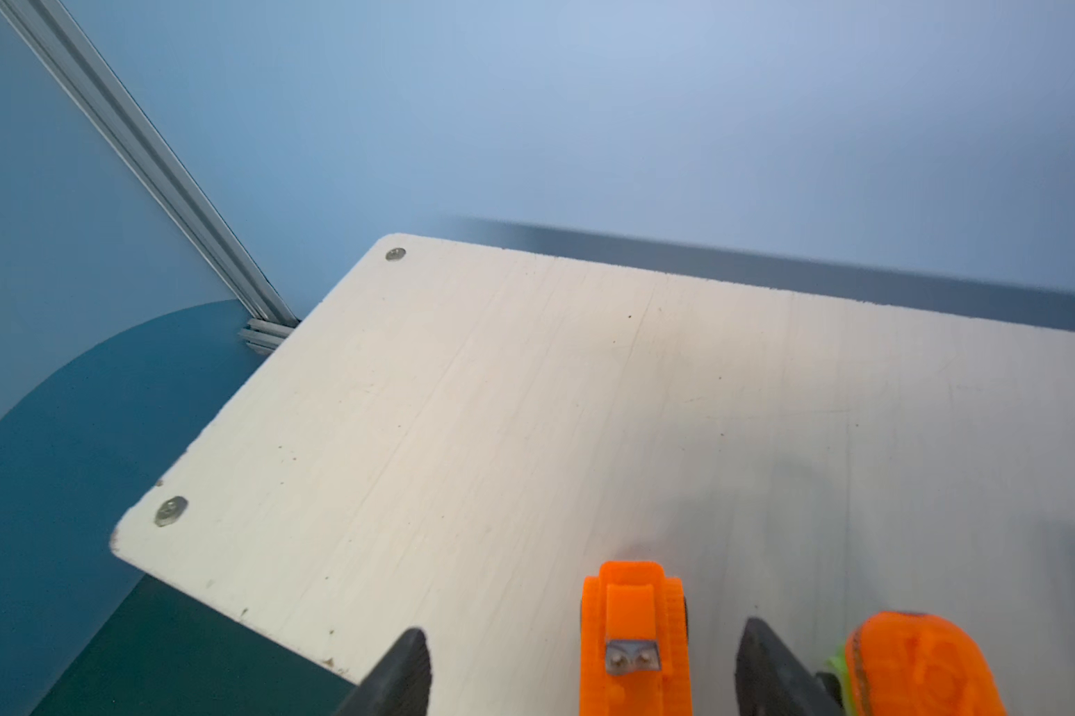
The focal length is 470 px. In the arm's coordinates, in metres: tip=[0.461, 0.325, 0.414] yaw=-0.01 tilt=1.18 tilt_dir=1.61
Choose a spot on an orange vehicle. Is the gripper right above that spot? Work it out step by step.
Orange vehicle: at (637, 664)
Going straight down, the gripper lands at: (579, 679)
Offset right in the picture ≈ 0.015 m
Offset up in the picture ≈ 0.001 m
Picture right, in the arm's axes = (cos(yaw), sin(yaw)) = (cos(-0.01), sin(-0.01)) = (1.000, -0.010)
Picture up, in the arm's axes = (-sin(yaw), cos(yaw)) = (0.010, 1.000)
Move = offset right × picture right + offset up × picture up = 0.015 × (1.000, -0.010) + 0.001 × (0.010, 1.000) = (0.015, 0.001) m
Goal = tip + move = (0.461, 0.325) + (0.015, 0.001) = (0.476, 0.326) m
Distance to move = √(0.015² + 0.001²) = 0.015 m
Lined up (within 0.02 m)? 0.015 < 0.02, so yes
